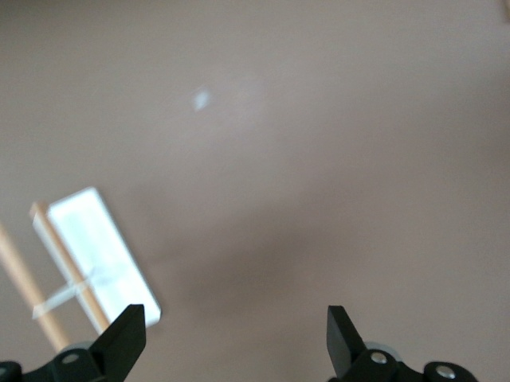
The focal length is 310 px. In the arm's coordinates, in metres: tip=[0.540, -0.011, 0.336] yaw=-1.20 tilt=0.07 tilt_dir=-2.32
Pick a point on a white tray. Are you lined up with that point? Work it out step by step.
White tray: at (100, 246)
Where the gripper would land: (244, 201)
Error right in the image ≈ -0.233 m
Error up in the image ≈ -0.067 m
Image right, in the arm's axes = (cos(yaw), sin(yaw)) = (cos(-1.20), sin(-1.20)) = (0.362, -0.932)
Image up, in the arm's axes = (-sin(yaw), cos(yaw)) = (0.932, 0.362)
Move = error right × image right + error up × image up = -0.233 × (0.362, -0.932) + (-0.067) × (0.932, 0.362) = (-0.147, 0.193) m
New position = tip + move = (0.540, -0.011) + (-0.147, 0.193) = (0.393, 0.182) m
Distance to move = √((-0.147)² + 0.193²) = 0.243 m
Lined up (within 0.02 m)? 0.243 ≥ 0.02, so no
